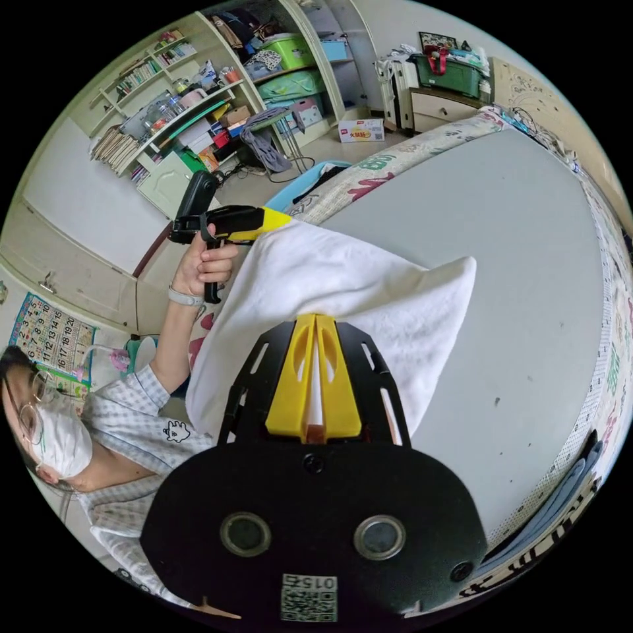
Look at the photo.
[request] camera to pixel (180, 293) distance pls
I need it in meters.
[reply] Around 0.277 meters
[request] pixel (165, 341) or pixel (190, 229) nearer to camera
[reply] Pixel (190, 229)
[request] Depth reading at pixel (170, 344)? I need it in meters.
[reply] Around 0.295 meters
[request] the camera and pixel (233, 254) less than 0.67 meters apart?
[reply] Yes
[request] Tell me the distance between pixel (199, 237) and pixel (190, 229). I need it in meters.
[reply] Around 0.026 meters
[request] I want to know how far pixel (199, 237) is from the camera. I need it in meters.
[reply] Around 0.244 meters
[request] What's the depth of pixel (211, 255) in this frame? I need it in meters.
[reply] Around 0.251 meters
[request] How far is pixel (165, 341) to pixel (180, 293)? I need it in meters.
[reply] Around 0.108 meters
